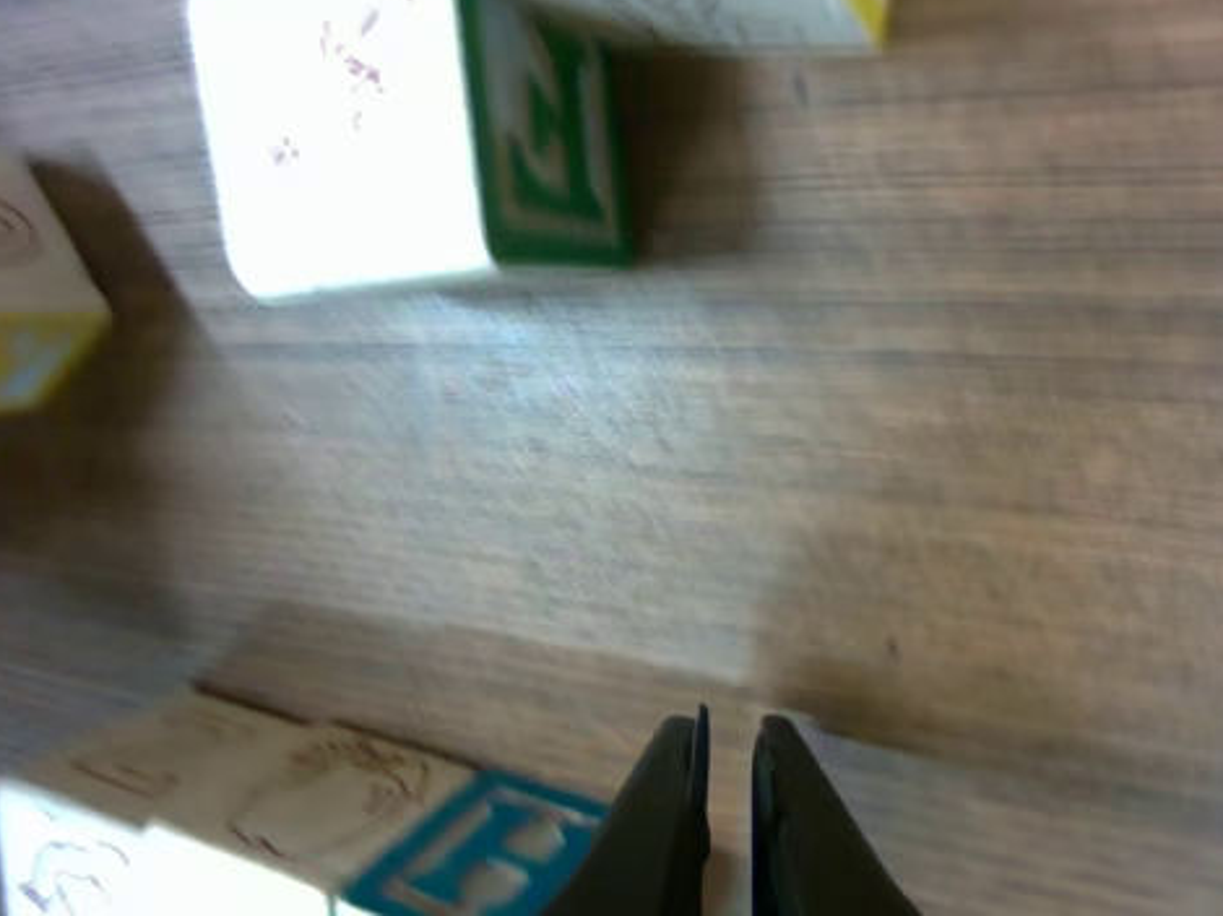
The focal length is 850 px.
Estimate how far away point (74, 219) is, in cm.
13.3
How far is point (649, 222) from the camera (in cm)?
10.0
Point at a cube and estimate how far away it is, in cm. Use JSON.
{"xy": [409, 113], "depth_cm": 7.3}
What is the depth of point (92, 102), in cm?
12.7
